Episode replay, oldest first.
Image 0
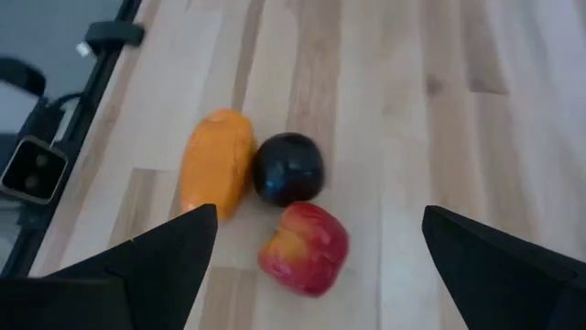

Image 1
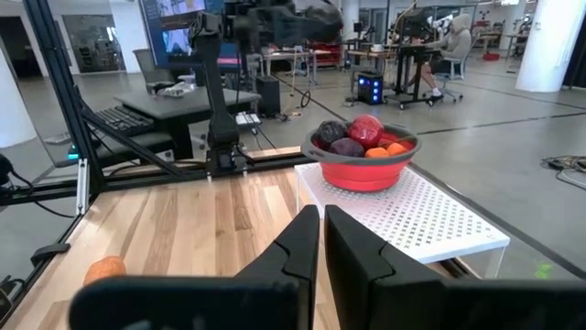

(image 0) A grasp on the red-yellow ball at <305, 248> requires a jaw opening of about 5 cm.
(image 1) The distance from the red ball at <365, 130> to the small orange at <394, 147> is 6 cm.
